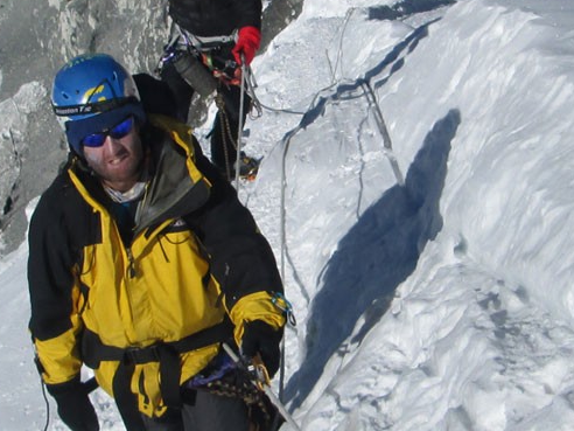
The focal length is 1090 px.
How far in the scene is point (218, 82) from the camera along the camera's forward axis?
6.79 m

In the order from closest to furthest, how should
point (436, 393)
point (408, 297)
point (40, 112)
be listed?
point (436, 393)
point (408, 297)
point (40, 112)

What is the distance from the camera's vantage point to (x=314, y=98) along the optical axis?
6874 millimetres

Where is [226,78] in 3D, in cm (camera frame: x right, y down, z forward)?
(-38, -87, 693)

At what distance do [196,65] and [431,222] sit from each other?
8.83 ft

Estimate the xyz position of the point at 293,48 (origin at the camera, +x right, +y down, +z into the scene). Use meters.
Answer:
(0.05, -1.32, 8.62)

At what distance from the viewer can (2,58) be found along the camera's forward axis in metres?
21.0

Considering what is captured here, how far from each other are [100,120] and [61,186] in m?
0.28

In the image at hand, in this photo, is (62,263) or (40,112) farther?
(40,112)

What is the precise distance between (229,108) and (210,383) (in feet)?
11.6

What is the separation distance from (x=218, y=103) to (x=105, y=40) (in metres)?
11.4

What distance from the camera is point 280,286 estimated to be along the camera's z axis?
3.42m

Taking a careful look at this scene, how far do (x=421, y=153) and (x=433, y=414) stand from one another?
2.10 metres

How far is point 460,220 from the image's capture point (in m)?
4.17

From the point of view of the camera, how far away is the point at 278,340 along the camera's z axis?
3.39 metres

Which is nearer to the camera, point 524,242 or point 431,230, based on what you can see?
point 524,242

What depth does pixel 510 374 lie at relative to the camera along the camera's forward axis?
9.68ft

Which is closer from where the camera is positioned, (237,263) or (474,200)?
(237,263)

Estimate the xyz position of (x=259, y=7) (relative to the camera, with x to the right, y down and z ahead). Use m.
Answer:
(-0.17, -1.32, 6.90)

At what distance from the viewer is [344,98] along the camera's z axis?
250 inches

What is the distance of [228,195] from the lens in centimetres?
346

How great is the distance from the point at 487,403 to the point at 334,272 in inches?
69.6

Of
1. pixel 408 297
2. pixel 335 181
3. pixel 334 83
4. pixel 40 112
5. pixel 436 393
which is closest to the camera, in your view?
pixel 436 393
